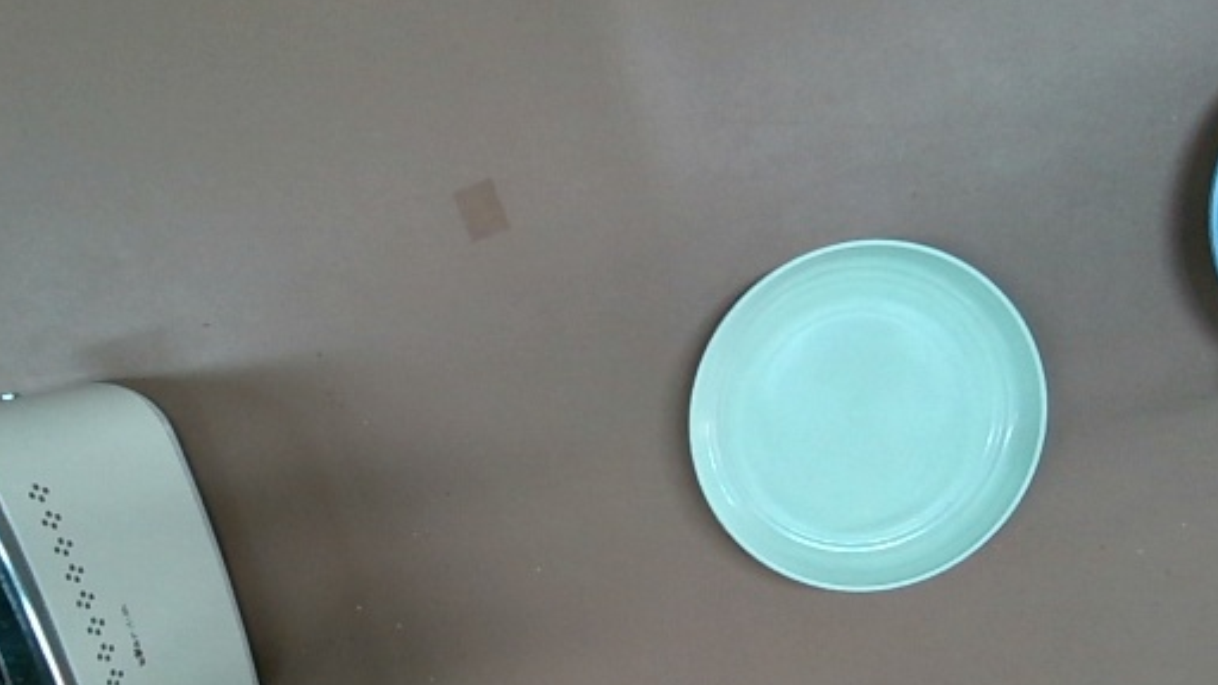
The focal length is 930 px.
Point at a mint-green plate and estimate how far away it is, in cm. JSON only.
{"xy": [871, 388], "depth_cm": 52.6}
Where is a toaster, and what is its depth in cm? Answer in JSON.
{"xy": [24, 576], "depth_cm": 38.8}
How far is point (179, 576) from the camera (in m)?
0.50
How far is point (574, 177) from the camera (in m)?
0.52
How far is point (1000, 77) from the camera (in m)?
0.50
